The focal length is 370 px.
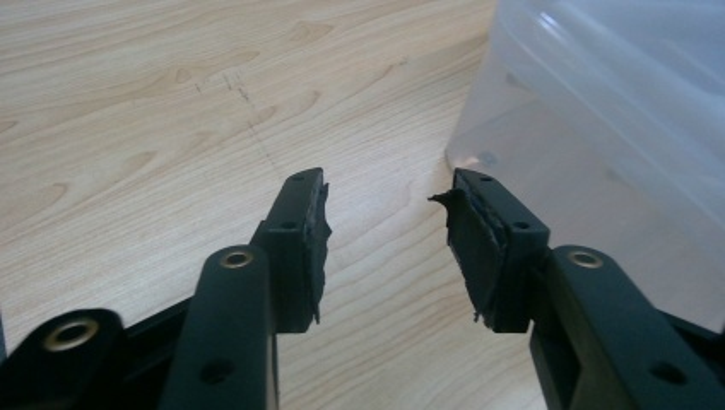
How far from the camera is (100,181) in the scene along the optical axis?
0.221 meters

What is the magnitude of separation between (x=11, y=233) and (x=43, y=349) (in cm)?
20.6

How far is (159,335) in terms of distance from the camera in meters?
0.067

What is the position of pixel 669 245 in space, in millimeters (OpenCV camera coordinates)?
(115, 15, 138)

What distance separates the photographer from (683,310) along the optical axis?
146mm

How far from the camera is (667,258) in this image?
0.463ft

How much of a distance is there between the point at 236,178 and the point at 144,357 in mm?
175

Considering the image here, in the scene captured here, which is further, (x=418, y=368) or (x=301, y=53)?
(x=301, y=53)

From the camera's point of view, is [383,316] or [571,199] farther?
[383,316]

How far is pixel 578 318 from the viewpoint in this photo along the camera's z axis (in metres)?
0.062

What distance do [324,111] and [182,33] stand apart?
13.7cm

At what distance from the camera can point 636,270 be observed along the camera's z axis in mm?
157

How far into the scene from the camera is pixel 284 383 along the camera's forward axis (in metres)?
0.177

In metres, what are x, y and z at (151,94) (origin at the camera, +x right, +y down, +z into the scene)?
(-0.147, -0.077, 0.256)

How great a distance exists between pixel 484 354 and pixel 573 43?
0.485 feet

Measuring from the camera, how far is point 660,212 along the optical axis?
134 mm

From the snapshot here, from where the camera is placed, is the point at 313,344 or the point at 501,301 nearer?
the point at 501,301

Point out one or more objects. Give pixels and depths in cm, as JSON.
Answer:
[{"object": "box wall", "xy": [599, 110], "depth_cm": 13.7}]
